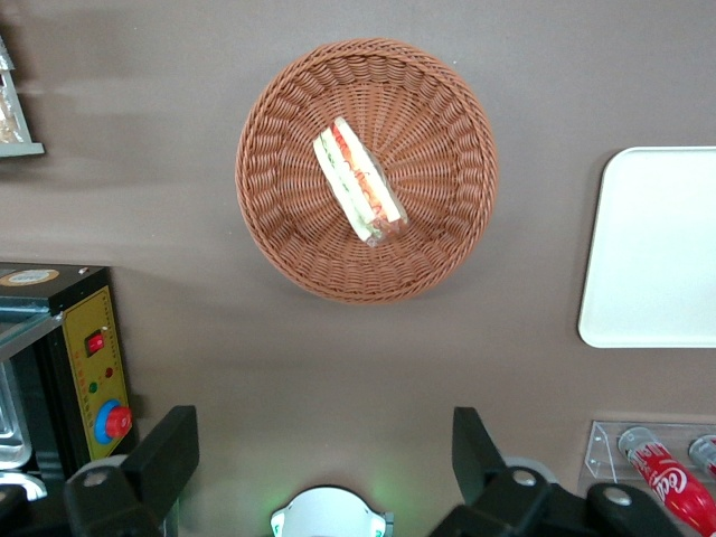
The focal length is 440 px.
**What's the minimum gripper opening that fits around the round reddish-brown basket?**
~11.5 inches

**Given the sandwich and the red button, return the one closer to the camera.**
The sandwich

**In the actual world, the round reddish-brown basket seen at (281, 229) is how far from the sandwich seen at (358, 182)?**
~5.5 inches

